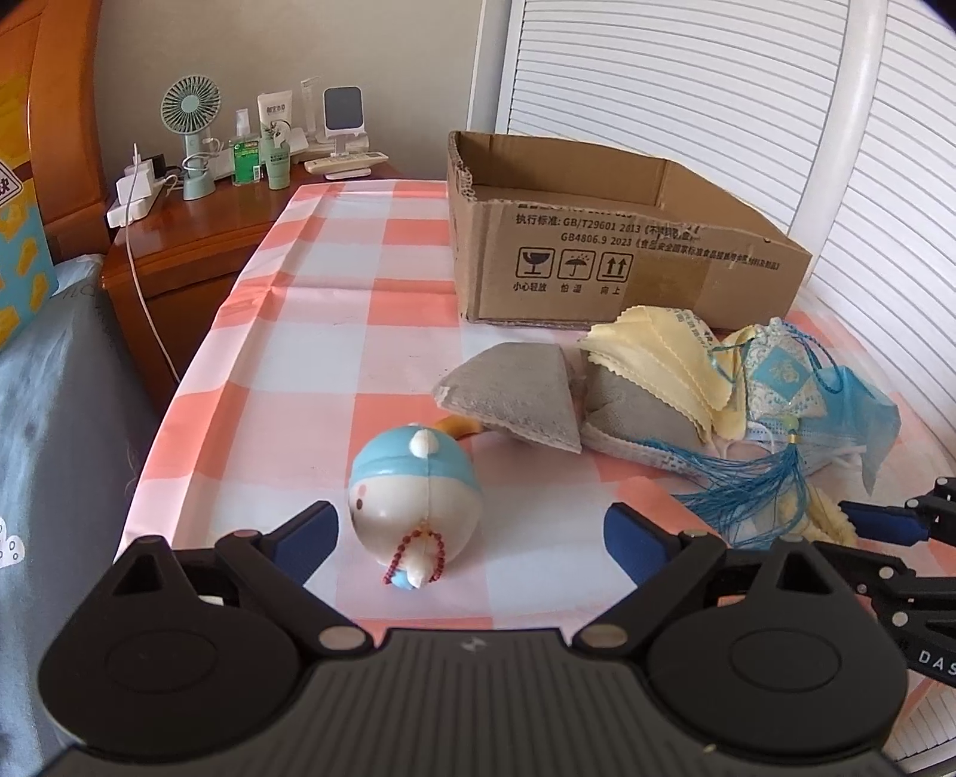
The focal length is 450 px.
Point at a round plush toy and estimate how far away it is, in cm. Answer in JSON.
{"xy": [416, 496], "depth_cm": 12.8}
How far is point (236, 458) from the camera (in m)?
0.174
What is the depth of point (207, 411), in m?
0.187
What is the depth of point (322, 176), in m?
0.618
